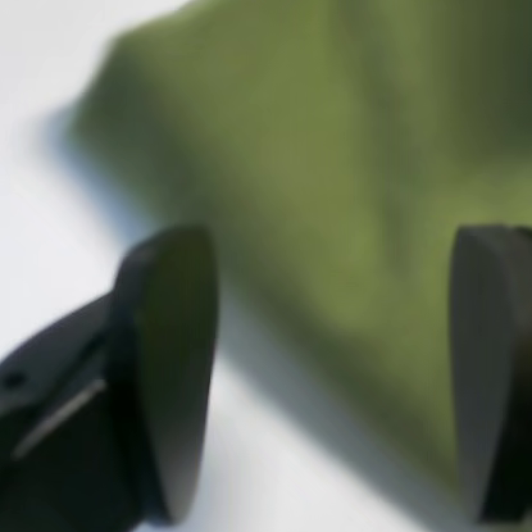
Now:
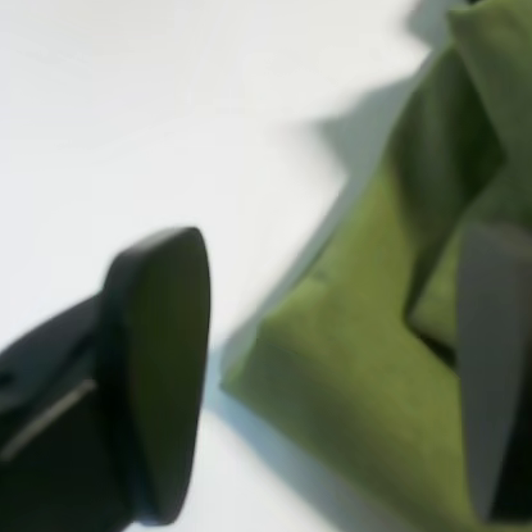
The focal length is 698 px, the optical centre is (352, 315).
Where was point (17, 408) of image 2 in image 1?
on the gripper
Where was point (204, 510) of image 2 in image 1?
out of view
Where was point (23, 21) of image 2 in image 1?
out of view
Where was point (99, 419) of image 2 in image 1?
on the gripper
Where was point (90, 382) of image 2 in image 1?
on the gripper
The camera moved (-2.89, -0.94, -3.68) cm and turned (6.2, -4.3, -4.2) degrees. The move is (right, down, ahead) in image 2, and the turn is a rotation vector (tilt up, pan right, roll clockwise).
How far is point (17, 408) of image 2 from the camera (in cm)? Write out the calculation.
In image 1: it moves with the camera, so can't triangulate
Depth ≈ 7.4 cm
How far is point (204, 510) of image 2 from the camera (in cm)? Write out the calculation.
In image 1: out of view, so can't triangulate
Depth ≈ 17.9 cm
